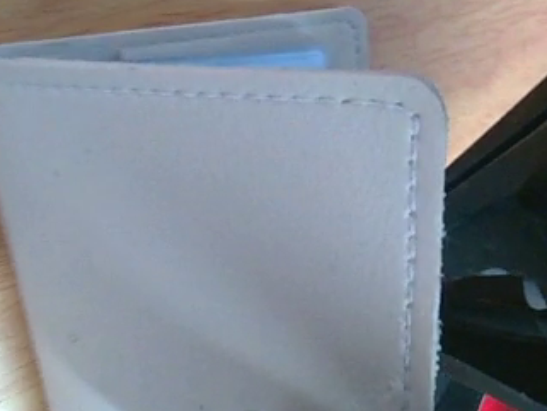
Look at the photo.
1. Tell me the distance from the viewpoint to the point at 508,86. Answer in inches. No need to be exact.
I'd say 8 in.
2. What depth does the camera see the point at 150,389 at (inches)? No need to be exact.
4 in, roughly.
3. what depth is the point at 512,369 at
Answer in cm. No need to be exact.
I'd say 13 cm.
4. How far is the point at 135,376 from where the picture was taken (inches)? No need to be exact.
Approximately 4 in.
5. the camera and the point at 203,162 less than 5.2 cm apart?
No
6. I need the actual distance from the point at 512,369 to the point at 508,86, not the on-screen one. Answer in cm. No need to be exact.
That's roughly 10 cm.
